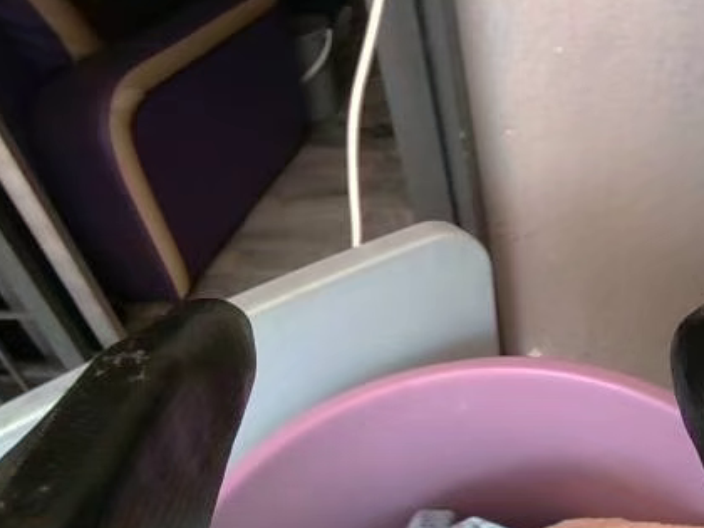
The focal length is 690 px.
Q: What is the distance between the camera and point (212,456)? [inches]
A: 3.4 inches
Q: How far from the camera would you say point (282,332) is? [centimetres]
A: 38.0 centimetres
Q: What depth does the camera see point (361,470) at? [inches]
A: 15.1 inches
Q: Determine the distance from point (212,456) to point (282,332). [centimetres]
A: 29.6 centimetres
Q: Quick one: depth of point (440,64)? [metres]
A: 0.692 metres
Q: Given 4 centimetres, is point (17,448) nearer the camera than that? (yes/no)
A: no
